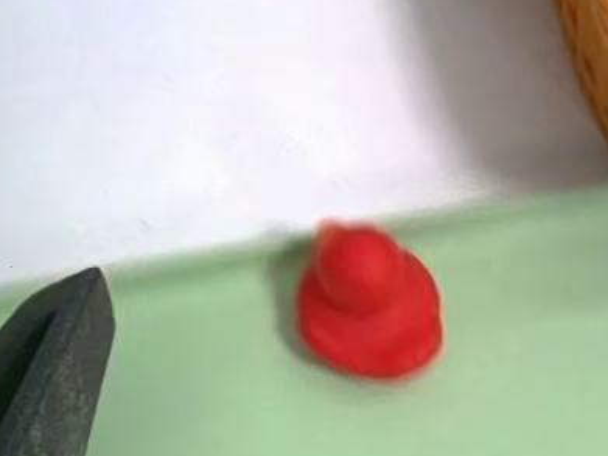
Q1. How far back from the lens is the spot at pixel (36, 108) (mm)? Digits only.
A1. 364

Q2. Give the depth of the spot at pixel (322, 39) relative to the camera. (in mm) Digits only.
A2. 386

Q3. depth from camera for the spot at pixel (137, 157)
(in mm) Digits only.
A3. 358

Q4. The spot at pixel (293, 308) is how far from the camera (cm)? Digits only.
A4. 33.8

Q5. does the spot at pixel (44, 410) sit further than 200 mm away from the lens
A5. No

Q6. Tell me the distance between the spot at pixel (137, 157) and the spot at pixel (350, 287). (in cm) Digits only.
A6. 9.7

